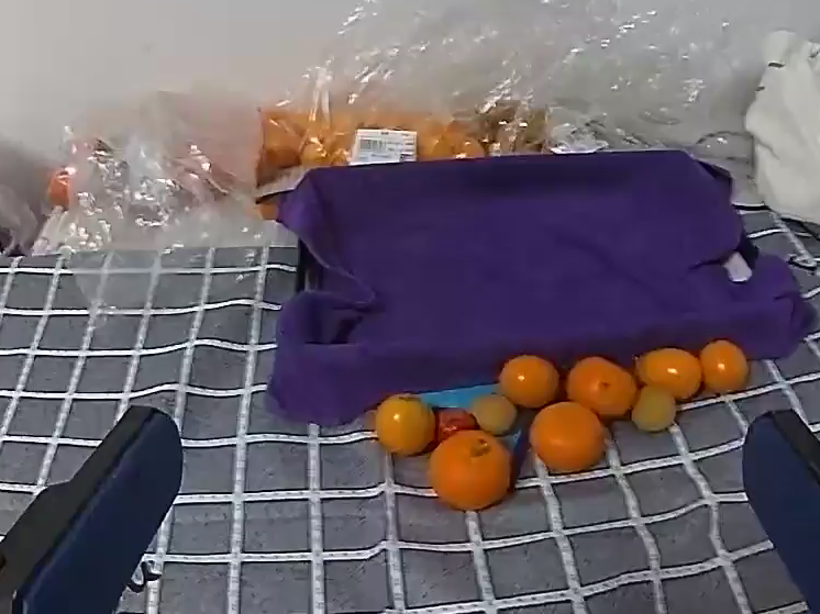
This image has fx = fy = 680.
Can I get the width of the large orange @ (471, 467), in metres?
Approximately 0.042 metres.
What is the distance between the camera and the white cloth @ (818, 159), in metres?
Approximately 0.520 metres.
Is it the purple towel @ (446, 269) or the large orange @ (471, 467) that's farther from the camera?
The purple towel.
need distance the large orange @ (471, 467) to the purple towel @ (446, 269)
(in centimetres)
Approximately 19.1 centimetres.
